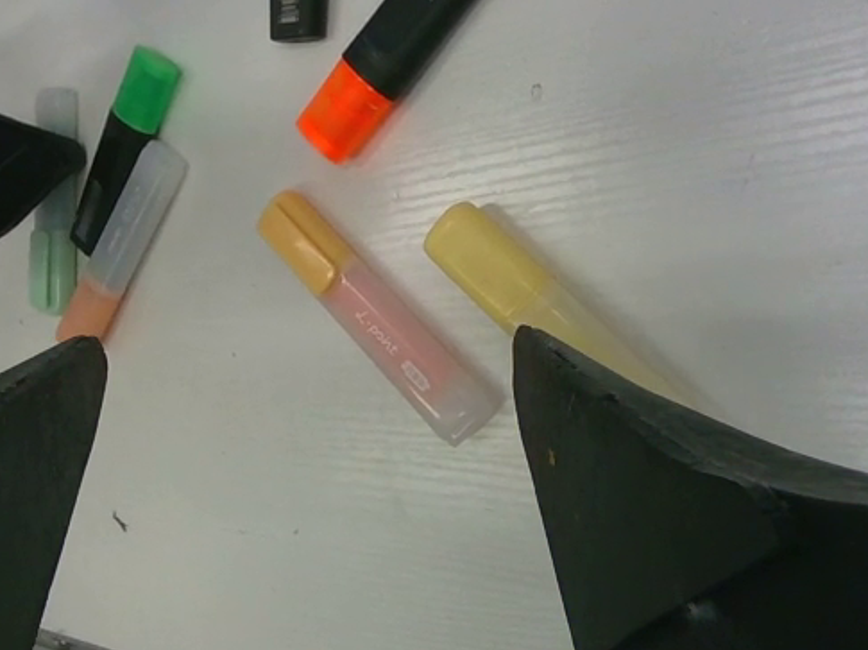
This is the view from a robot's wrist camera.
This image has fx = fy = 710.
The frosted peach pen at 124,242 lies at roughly 33.2 cm from the camera.
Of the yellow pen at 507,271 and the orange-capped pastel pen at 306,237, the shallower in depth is the yellow pen.
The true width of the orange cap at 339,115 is 3.1 cm.
